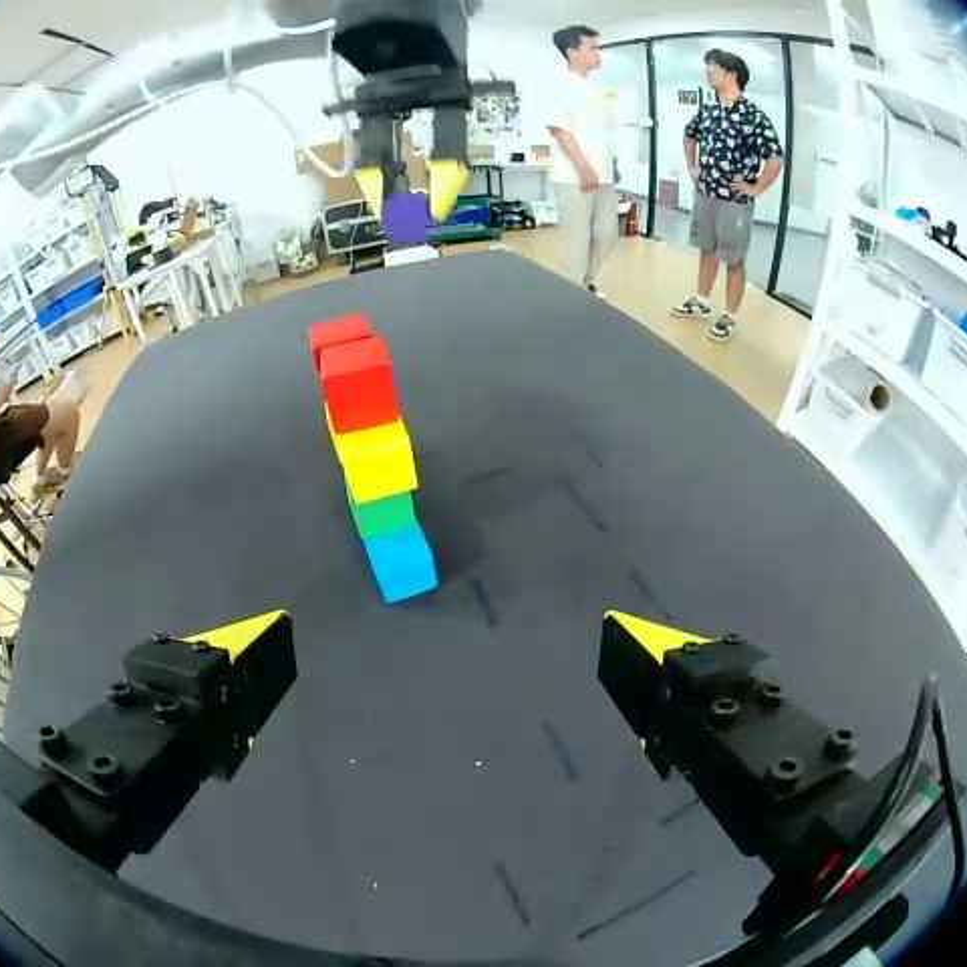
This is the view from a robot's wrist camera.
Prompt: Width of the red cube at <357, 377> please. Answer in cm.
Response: Somewhere near 3.1 centimetres.

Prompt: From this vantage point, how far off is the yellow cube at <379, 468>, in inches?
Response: Close to 7.2 inches.

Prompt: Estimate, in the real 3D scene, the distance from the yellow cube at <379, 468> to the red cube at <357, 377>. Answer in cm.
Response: It's about 4.0 centimetres.

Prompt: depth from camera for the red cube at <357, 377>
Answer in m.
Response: Around 0.170 metres.

